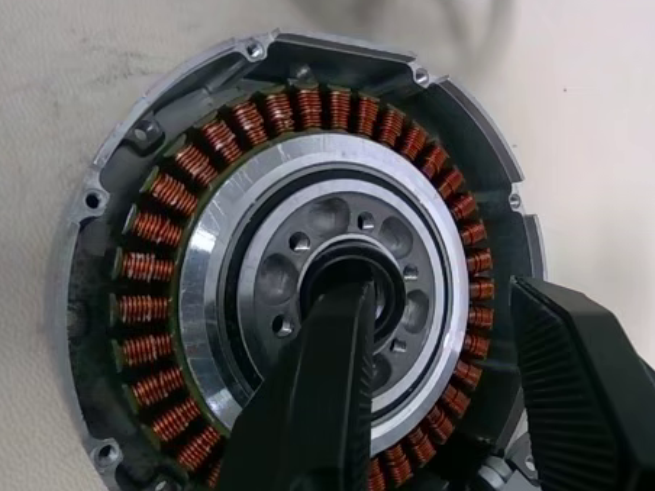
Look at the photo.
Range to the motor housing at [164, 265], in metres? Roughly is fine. approx. 0.09 m
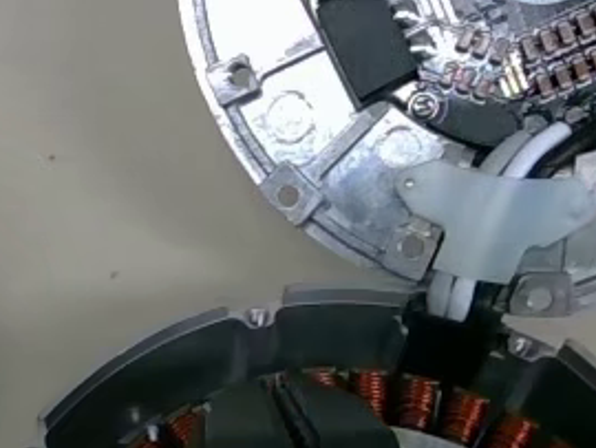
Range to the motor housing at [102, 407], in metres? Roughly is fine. approx. 0.11 m
